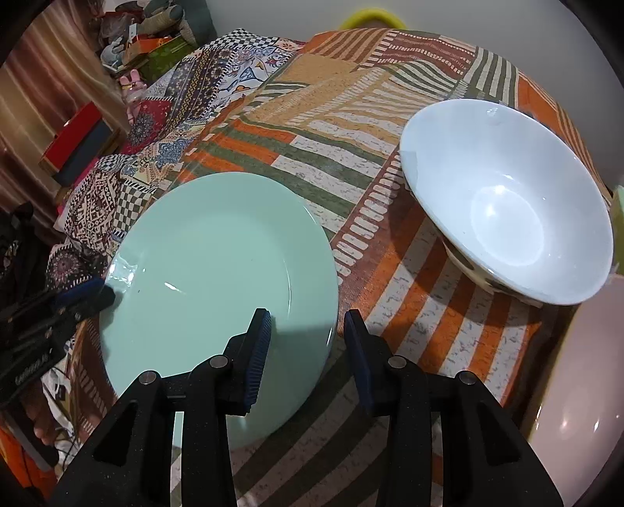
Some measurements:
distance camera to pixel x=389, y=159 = 0.15 metres
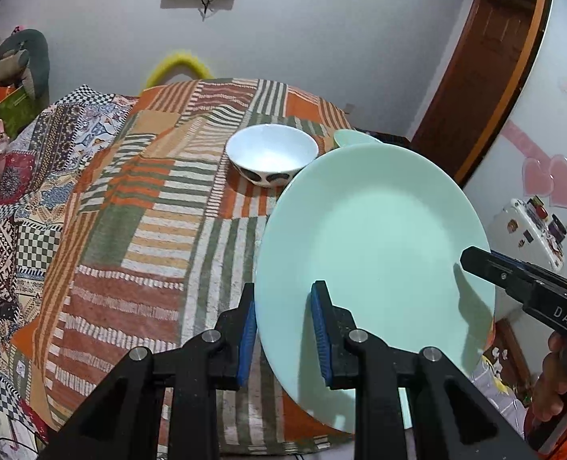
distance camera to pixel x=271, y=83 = 0.74 metres
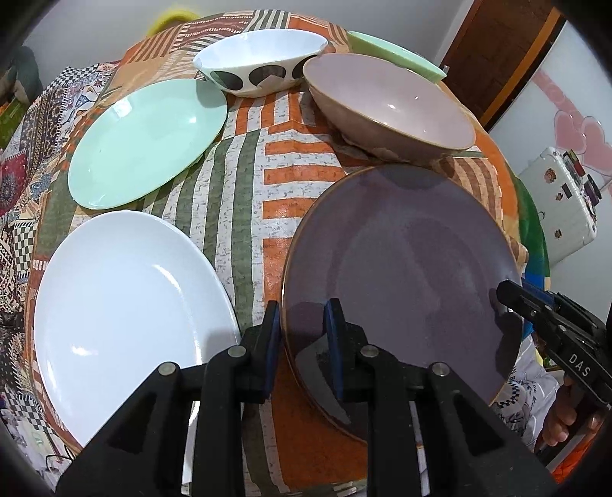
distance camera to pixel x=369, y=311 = 0.13 metres
